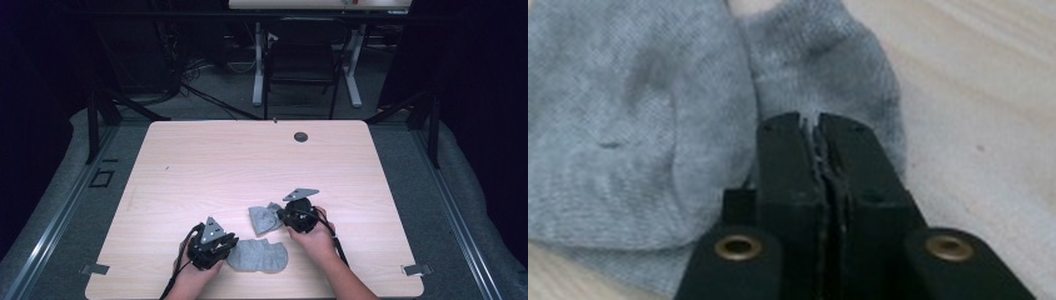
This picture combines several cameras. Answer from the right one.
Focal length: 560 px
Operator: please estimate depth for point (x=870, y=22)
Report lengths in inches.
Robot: Around 5.8 inches.
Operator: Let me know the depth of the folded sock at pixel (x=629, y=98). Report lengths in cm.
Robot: About 12.5 centimeters.
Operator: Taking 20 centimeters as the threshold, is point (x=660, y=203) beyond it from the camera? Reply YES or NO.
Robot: NO.
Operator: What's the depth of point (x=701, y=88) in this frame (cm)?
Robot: Looks like 10.5 centimeters.
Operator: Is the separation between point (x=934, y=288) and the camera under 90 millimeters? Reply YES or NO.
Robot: YES.
